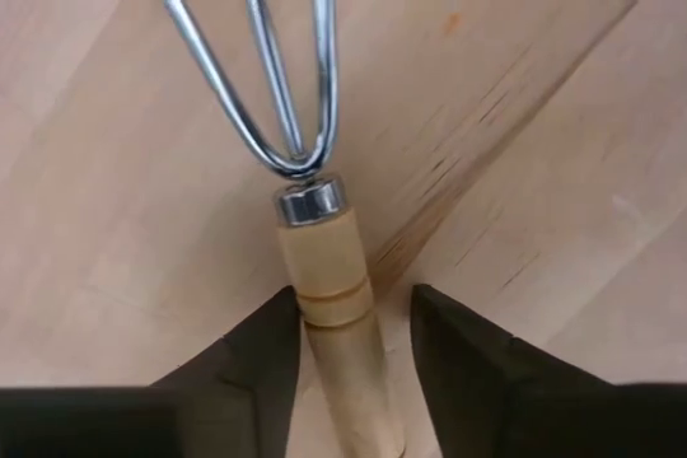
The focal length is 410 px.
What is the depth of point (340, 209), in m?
0.09
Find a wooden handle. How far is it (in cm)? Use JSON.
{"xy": [323, 252], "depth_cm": 8.8}
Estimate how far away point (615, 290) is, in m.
0.11
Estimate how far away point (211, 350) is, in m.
0.07
